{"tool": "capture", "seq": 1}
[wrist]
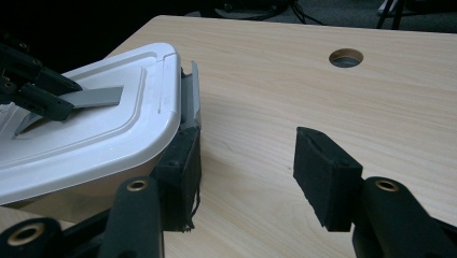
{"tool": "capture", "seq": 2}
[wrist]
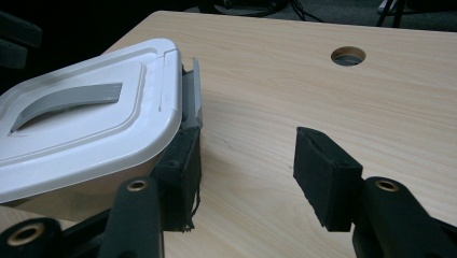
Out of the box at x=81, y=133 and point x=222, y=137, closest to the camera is the box at x=81, y=133.
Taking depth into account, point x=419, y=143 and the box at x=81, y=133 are 34.8 centimeters apart.
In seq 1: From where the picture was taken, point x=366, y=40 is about 38.6 centimeters away.
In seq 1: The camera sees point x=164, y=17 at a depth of 65.5 centimeters.
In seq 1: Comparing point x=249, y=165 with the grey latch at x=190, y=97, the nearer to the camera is the grey latch at x=190, y=97.
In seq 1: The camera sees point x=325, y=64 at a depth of 37.7 centimeters.
